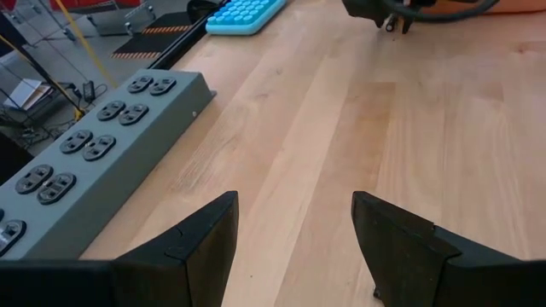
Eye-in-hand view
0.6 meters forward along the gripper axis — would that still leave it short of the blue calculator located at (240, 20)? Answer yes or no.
No

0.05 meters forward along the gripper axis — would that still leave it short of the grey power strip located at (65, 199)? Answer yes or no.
Yes

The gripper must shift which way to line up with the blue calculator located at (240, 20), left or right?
Left!

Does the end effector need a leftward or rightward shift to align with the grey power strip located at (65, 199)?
It's left for the grey power strip located at (65, 199).

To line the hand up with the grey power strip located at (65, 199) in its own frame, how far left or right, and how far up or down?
In the tool frame, pointing the fingers straight at the grey power strip located at (65, 199) calls for a shift of 0.192 meters left and 0.061 meters down.

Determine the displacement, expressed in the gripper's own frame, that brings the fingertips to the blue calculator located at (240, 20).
Using the gripper's own axes, the move from the fingertips to the blue calculator located at (240, 20) is 0.072 meters left, 0.114 meters up and 0.423 meters forward.

